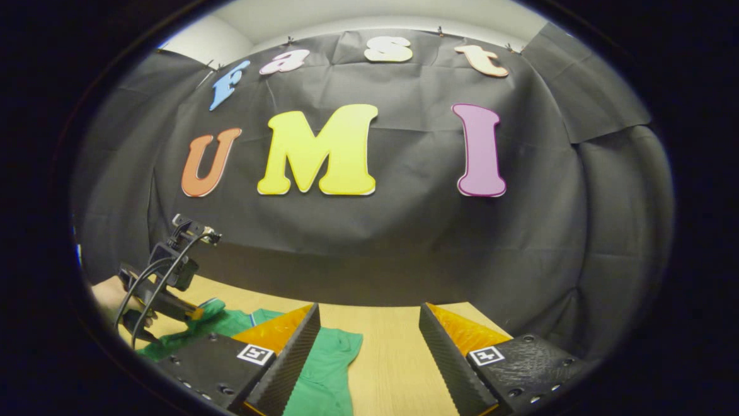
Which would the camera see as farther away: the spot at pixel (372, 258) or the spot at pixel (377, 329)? spot at pixel (372, 258)
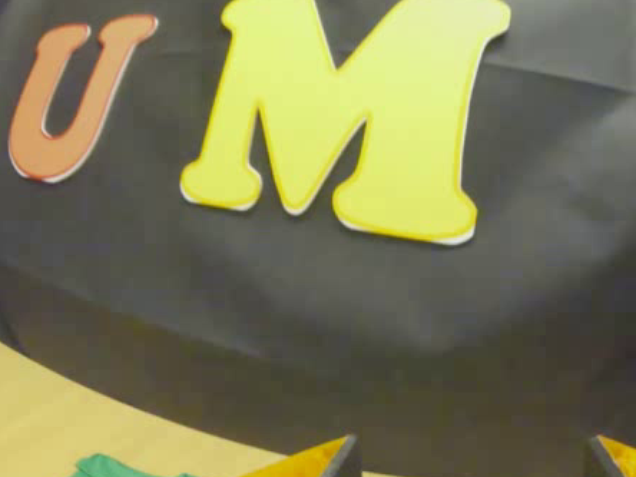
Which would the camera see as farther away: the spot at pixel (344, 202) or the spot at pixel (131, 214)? spot at pixel (131, 214)
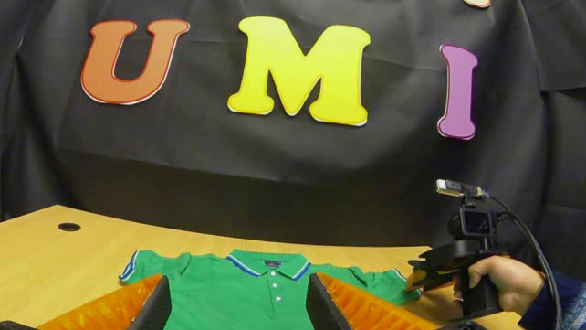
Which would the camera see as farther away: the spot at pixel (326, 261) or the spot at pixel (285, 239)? spot at pixel (285, 239)
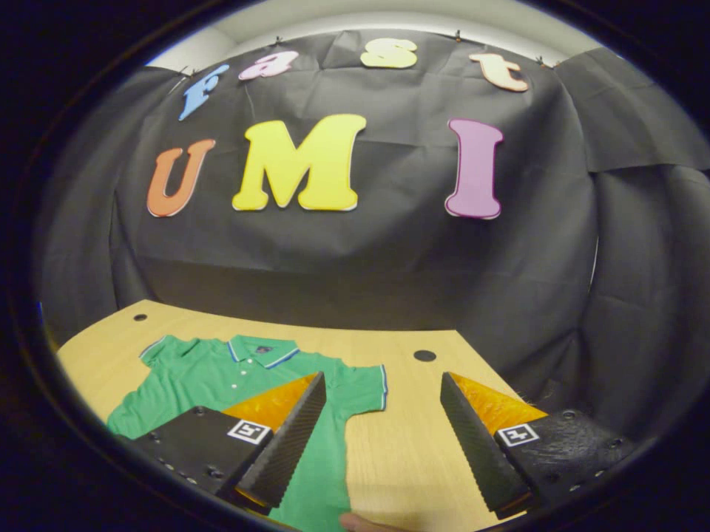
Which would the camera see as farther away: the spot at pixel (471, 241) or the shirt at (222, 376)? spot at pixel (471, 241)
